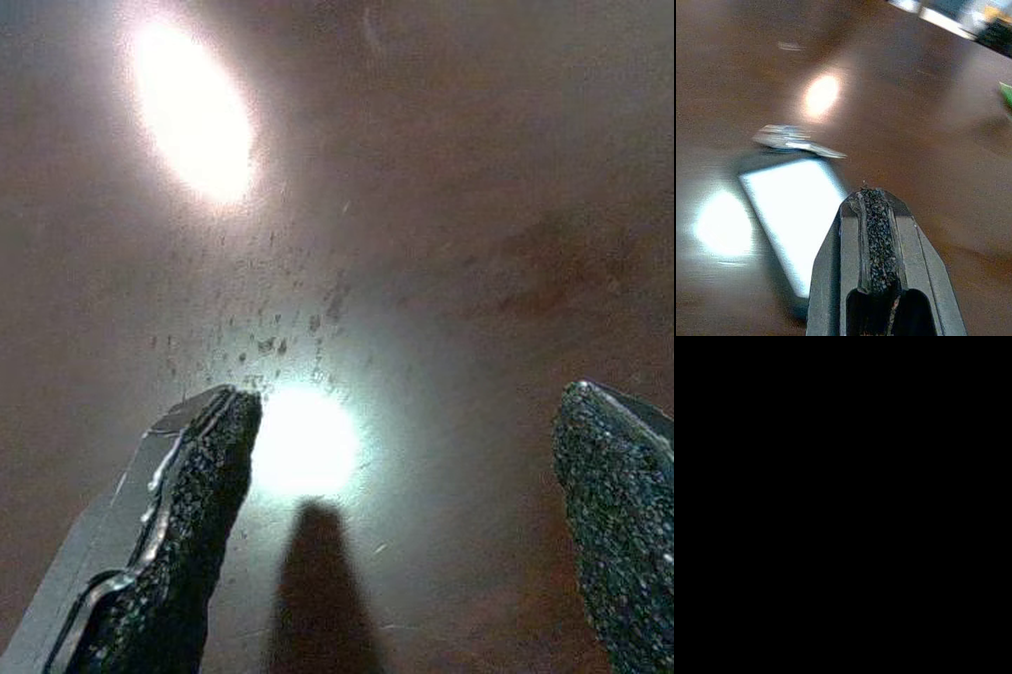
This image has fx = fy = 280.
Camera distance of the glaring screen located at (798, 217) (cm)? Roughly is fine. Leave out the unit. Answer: 16
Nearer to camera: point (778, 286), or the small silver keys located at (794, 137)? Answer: point (778, 286)
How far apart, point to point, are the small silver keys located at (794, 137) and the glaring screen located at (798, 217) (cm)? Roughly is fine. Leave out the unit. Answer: 6
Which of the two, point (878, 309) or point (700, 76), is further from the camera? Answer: point (700, 76)
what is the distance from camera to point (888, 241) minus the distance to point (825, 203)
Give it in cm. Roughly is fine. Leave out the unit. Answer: -10
